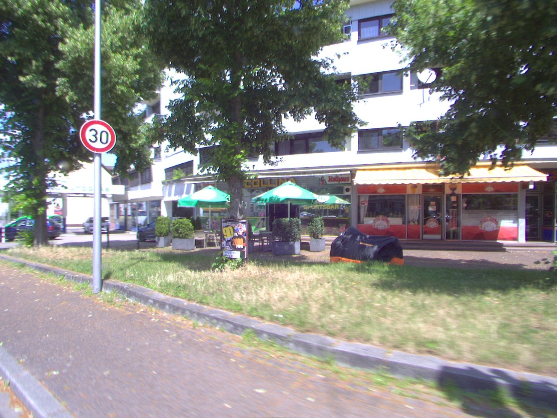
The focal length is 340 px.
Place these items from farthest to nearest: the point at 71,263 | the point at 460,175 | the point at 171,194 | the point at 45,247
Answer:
the point at 171,194
the point at 45,247
the point at 71,263
the point at 460,175

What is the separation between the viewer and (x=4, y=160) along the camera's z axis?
500 inches

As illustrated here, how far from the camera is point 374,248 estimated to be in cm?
906

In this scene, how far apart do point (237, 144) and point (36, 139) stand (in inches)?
379

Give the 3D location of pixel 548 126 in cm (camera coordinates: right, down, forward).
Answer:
(524, -153, 672)

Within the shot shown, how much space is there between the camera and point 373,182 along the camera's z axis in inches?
558

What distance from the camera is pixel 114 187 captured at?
3135 cm

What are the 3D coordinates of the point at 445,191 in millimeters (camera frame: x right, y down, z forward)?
(7770, -770, 16017)

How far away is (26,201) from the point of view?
11924 mm

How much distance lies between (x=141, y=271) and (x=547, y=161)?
15636 millimetres

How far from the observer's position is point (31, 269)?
29.8 ft

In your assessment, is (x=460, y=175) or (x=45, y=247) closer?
(x=460, y=175)

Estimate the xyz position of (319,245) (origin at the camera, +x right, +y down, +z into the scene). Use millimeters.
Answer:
(1697, 1447, 14008)

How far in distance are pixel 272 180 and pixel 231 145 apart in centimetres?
1183

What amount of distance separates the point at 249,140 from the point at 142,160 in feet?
23.3

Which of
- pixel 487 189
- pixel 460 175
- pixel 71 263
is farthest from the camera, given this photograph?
pixel 487 189

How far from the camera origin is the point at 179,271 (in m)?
7.68

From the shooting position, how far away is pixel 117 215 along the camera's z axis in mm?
42784

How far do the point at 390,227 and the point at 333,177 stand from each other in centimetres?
365

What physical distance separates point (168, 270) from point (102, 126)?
3.26m

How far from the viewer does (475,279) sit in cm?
686

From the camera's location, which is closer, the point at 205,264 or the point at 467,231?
the point at 205,264

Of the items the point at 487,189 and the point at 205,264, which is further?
the point at 487,189
